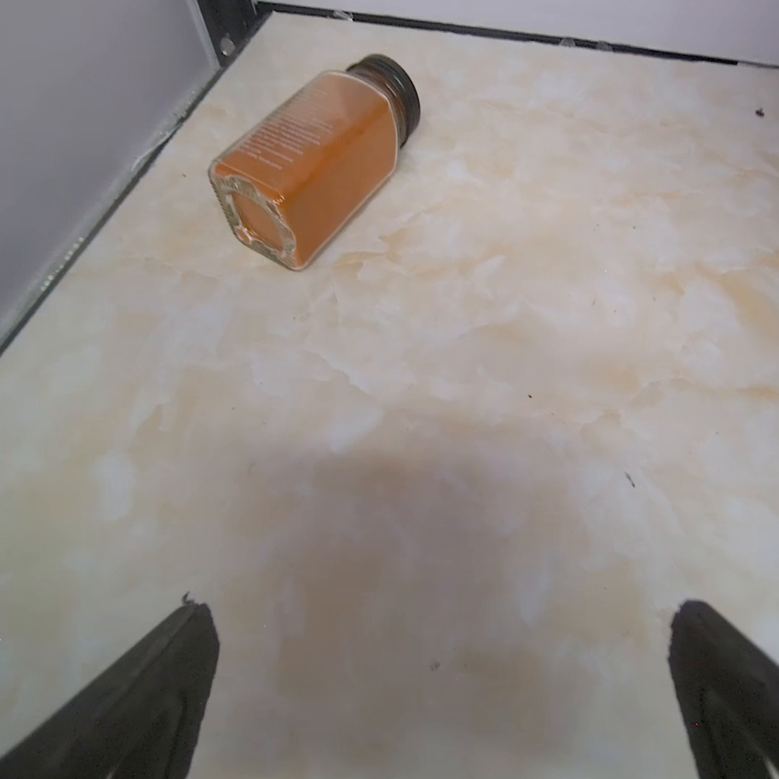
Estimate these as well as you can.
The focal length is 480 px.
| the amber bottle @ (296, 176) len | 11.1 cm |
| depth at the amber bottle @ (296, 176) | 20.1 cm |
